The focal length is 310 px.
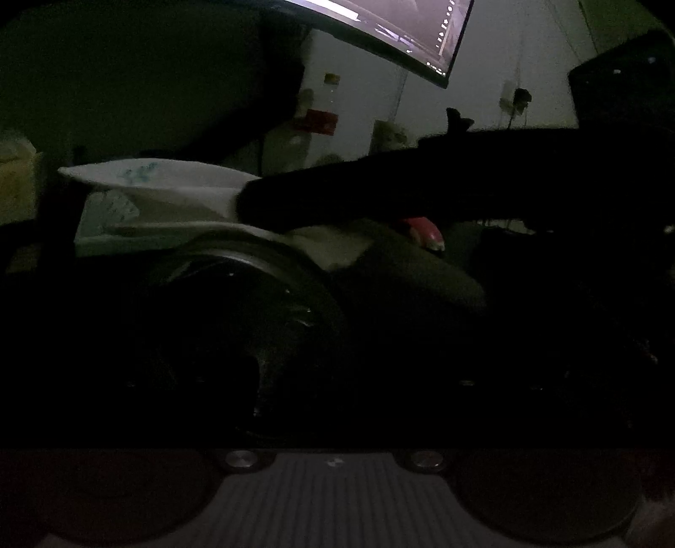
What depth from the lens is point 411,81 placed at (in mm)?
655

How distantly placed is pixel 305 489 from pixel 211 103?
0.572 meters

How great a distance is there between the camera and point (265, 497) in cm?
5.2

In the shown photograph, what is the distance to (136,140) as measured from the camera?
1.332 feet

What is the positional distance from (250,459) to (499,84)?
124.8cm

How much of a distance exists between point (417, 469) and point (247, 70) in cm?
60.1

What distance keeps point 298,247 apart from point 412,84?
0.780m

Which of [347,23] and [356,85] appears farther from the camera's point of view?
[356,85]

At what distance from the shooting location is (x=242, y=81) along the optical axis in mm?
456

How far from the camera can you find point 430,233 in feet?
1.353

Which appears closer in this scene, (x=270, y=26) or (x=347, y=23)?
(x=347, y=23)

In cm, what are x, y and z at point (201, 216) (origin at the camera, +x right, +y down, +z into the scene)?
(-4.3, -2.2, 9.3)

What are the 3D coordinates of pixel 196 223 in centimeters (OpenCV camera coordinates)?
(-4.4, -2.0, 9.3)

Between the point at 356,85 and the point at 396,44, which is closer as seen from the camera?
the point at 396,44

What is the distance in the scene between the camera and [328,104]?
53.6 centimetres

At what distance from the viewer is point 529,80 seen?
0.903 meters

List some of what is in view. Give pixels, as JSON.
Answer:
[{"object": "glass jar", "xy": [249, 320]}]

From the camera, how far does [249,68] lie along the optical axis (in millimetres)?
448
